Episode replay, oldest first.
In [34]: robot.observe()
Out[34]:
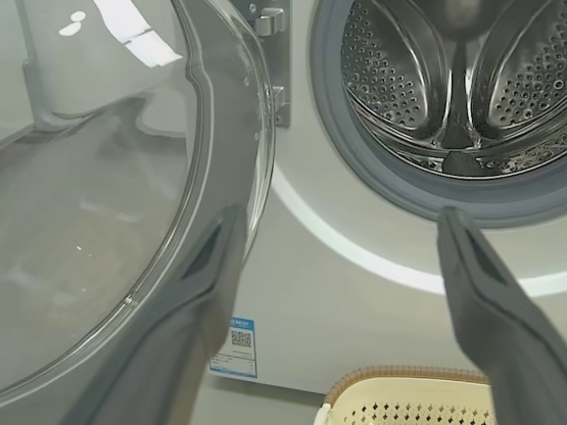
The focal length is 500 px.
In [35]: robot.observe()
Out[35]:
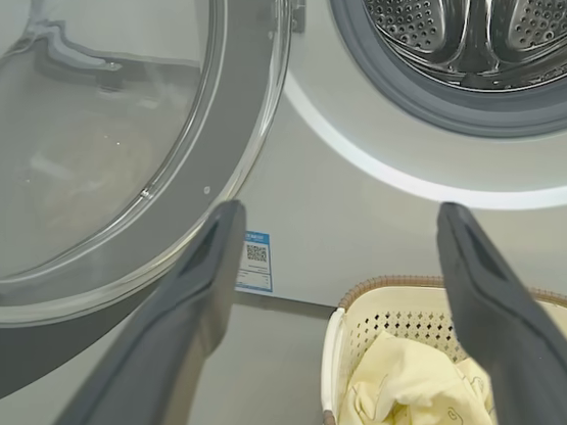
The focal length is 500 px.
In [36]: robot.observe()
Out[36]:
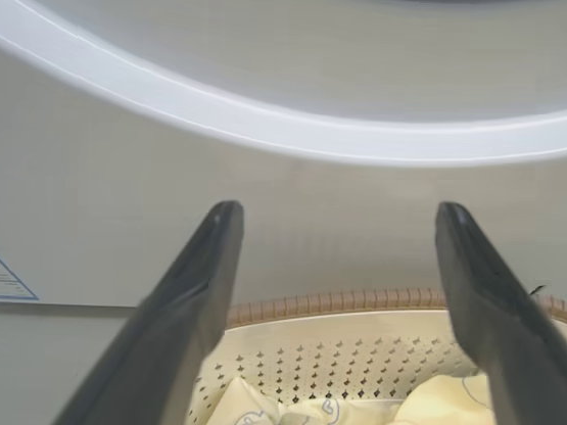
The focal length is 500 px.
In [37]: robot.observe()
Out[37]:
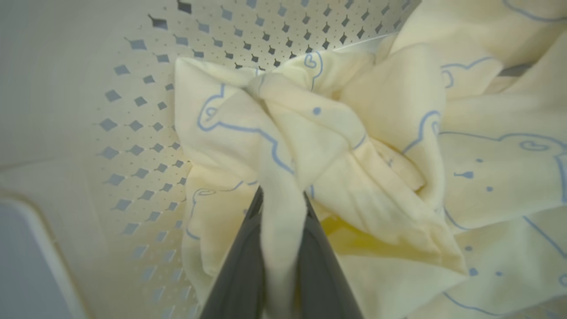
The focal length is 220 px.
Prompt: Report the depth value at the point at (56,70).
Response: roughly 7 cm

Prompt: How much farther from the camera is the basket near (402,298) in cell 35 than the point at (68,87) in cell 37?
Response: 48 cm

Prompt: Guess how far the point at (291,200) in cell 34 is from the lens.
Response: roughly 52 cm

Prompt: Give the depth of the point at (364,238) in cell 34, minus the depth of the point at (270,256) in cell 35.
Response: -11 cm

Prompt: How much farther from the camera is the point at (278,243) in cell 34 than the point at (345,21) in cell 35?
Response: 11 cm

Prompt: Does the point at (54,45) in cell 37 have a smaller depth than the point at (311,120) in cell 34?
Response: yes

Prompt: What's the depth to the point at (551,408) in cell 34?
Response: roughly 7 cm

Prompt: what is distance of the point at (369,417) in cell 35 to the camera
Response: roughly 48 cm

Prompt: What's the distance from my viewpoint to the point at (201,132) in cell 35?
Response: roughly 36 cm

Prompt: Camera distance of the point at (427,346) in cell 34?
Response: roughly 58 cm

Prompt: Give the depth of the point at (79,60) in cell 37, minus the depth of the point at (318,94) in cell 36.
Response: -14 cm

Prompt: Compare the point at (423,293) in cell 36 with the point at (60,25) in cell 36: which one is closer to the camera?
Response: the point at (60,25) in cell 36

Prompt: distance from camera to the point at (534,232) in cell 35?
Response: roughly 51 cm

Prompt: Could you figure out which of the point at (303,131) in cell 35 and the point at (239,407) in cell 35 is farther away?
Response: the point at (239,407) in cell 35

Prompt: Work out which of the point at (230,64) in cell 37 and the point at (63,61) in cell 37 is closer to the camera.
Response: the point at (63,61) in cell 37

